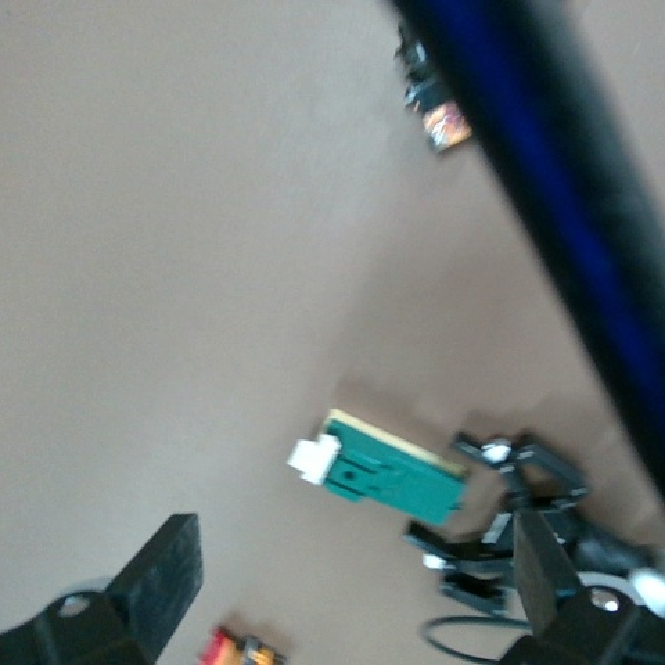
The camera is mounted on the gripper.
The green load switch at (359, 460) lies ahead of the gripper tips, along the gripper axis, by 22 cm.
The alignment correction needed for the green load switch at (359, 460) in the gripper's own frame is 1 cm left and 6 cm down.
